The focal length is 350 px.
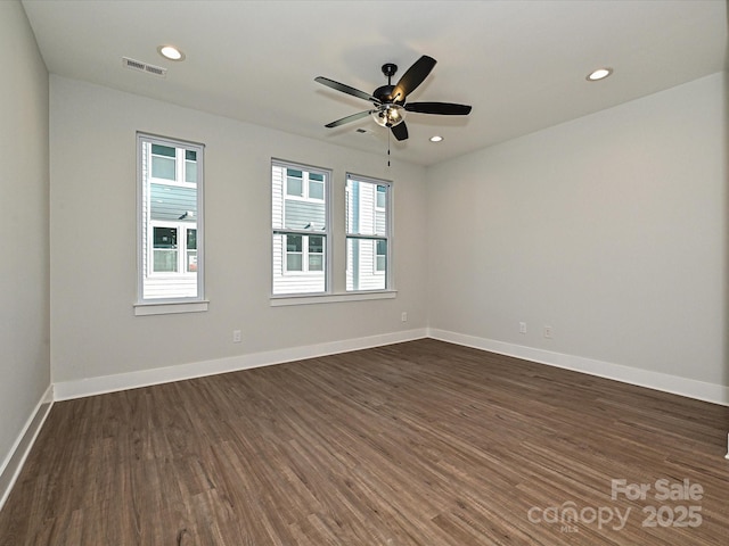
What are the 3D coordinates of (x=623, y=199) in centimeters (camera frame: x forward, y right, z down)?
(366, 269, -76)

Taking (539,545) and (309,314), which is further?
(309,314)

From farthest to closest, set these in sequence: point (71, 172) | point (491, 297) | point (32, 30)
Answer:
point (491, 297) > point (71, 172) > point (32, 30)

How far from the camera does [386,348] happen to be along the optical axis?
16.9 ft

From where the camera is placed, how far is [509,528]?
5.31 ft

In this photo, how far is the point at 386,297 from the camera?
5.41 m

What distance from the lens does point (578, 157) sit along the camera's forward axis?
4004 mm

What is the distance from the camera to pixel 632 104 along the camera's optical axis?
11.7ft

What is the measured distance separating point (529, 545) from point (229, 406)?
239 centimetres

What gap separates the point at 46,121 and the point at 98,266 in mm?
1286

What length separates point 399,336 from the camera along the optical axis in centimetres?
556

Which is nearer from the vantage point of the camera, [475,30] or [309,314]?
[475,30]

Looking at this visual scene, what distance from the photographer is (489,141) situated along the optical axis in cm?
475

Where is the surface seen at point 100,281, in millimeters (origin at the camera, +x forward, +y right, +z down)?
(3326, -2488, 81)

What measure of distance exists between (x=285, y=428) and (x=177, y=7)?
2.98 meters

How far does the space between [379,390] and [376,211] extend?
291cm

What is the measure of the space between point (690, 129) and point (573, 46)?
1551 millimetres

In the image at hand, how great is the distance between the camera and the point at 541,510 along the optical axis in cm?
174

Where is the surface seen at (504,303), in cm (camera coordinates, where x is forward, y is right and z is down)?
(480, 190, 41)

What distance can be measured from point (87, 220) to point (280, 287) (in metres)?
2.05

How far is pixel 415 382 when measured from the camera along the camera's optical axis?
3668 millimetres

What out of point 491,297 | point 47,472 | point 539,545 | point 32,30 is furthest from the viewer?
point 491,297

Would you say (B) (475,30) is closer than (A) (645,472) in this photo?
No
